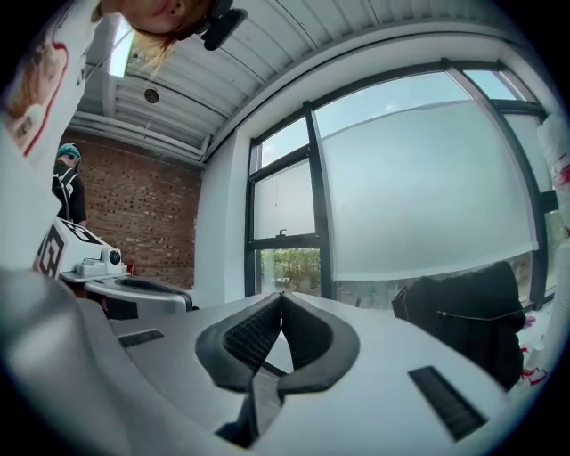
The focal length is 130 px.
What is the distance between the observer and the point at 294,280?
119.8 cm

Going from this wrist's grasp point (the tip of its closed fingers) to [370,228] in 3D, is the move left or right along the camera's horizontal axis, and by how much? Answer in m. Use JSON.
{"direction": "right", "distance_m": 0.625}

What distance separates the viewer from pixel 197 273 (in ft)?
5.978

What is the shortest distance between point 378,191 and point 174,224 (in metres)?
2.617

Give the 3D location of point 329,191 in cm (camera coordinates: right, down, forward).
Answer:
(38.6, -27.5, 105.5)

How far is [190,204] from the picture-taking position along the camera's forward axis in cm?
205.8

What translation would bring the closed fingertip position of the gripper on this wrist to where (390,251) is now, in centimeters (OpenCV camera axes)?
(72.4, 12.2, 63.3)

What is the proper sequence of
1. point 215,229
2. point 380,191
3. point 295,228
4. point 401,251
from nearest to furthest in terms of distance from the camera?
point 401,251 < point 380,191 < point 295,228 < point 215,229

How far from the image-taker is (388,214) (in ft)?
2.536

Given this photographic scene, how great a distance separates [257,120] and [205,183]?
135.8 cm

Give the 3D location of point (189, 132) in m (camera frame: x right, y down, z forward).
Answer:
(-1.597, -1.600, 1.755)

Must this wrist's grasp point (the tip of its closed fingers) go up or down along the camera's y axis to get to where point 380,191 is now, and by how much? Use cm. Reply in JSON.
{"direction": "up", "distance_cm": 29.8}

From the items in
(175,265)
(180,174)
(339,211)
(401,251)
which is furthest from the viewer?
(180,174)

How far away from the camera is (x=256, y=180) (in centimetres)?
162.7

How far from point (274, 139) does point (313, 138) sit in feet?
2.341

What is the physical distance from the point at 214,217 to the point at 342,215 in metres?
1.466

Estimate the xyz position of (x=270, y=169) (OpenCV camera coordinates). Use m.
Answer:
(-0.135, -0.630, 1.452)

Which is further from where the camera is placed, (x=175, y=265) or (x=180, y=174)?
(x=180, y=174)

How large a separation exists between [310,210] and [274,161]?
2.415 ft

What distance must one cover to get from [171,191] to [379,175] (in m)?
2.735

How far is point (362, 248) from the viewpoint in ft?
2.824

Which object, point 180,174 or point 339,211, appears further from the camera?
point 180,174

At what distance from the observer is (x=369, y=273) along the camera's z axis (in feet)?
2.645

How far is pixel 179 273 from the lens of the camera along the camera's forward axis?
1756mm

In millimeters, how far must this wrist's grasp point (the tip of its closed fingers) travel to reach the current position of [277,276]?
1311

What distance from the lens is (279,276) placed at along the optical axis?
51.75 inches

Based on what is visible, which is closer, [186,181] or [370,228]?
[370,228]
